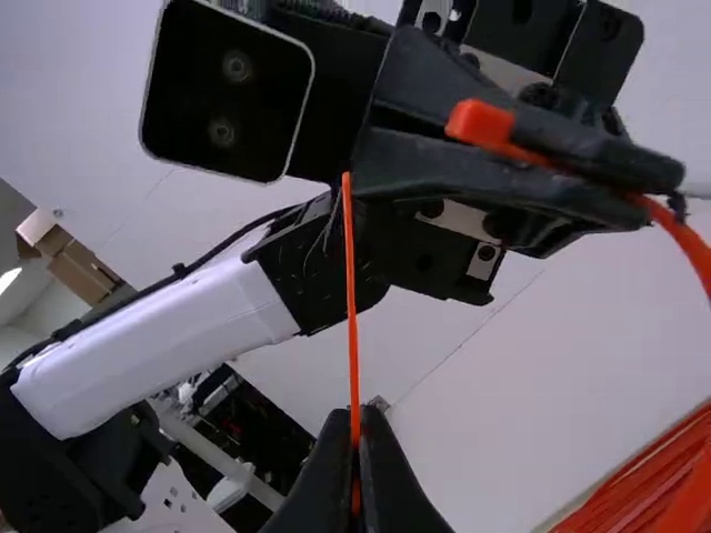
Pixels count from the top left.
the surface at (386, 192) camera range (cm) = 11
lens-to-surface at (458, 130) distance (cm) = 7
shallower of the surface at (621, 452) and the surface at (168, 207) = surface at (621, 452)
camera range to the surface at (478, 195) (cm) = 9
